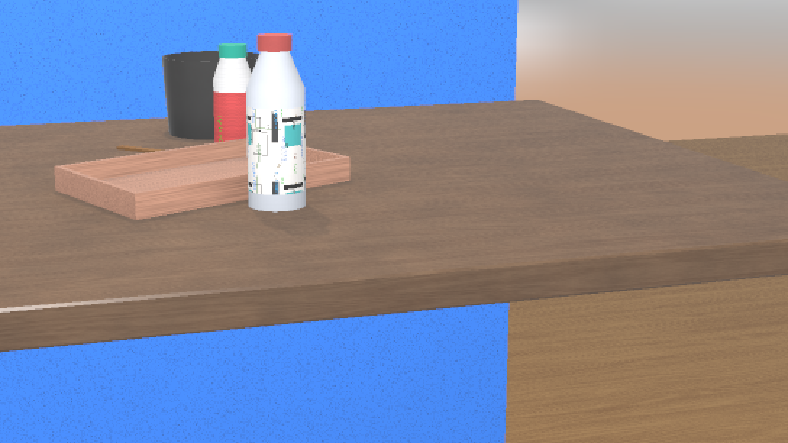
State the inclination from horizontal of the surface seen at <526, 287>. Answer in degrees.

90

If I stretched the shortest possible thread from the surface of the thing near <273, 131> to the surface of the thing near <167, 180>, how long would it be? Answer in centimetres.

0.8

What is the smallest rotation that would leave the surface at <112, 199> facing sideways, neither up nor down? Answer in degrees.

0

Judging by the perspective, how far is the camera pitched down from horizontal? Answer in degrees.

15

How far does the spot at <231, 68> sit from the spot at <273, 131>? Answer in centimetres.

24.1

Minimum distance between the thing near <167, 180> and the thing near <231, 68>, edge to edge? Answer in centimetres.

0.5

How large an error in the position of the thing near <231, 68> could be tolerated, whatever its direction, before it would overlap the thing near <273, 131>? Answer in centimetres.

18.4

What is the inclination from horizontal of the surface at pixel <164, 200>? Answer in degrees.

90

